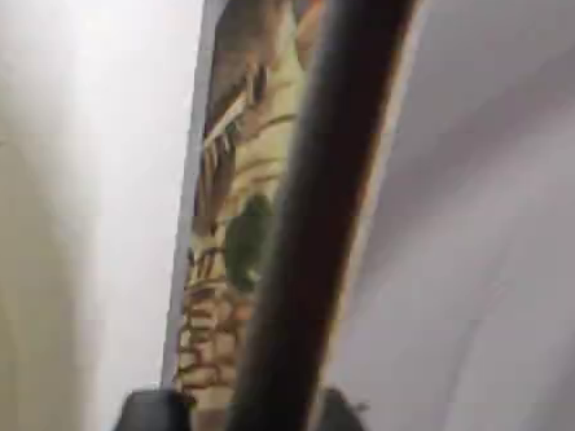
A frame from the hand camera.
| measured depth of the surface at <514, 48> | 50.6 in |
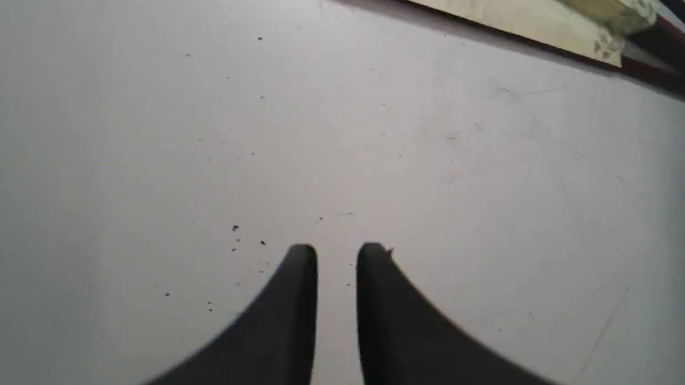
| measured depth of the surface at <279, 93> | 9.7 in |
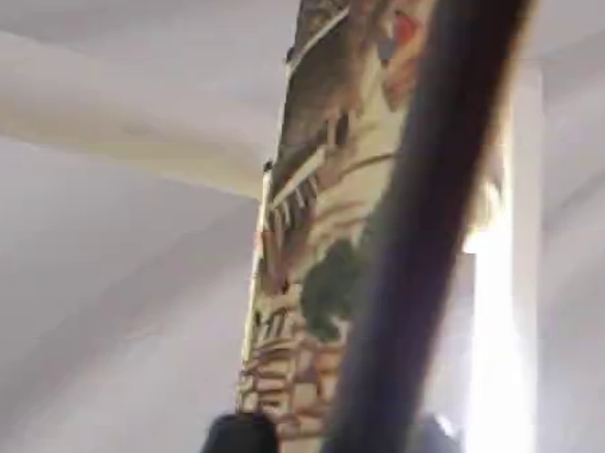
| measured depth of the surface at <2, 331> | 53.3 in |
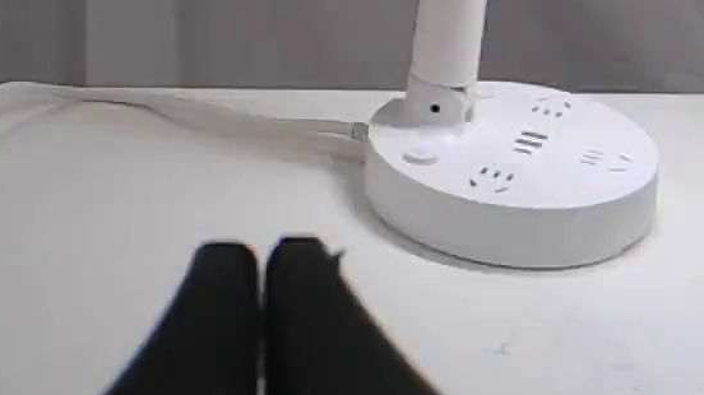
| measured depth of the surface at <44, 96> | 26.8 in |
